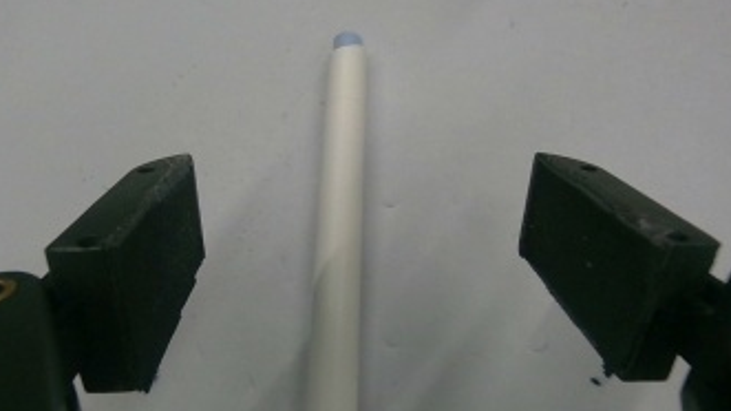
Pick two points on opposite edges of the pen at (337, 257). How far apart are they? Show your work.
Physical size ~ 1.3 cm
Edge pixels: (313, 257), (360, 258)
Size in pixels = sqrt((360 - 313)**2 + (258 - 257)**2) = 47 px
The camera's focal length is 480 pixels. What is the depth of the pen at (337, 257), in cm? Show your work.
Distance = focal length * physical size / size in pixels = 480 * 1.3 / 47 = 13.3 cm
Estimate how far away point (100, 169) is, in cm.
17.0
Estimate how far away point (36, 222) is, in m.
0.165
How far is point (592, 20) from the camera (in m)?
0.161
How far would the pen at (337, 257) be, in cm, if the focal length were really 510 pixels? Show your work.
Distance = focal length * physical size / size in pixels = 510 * 1.3 / 47 = 14.1 cm
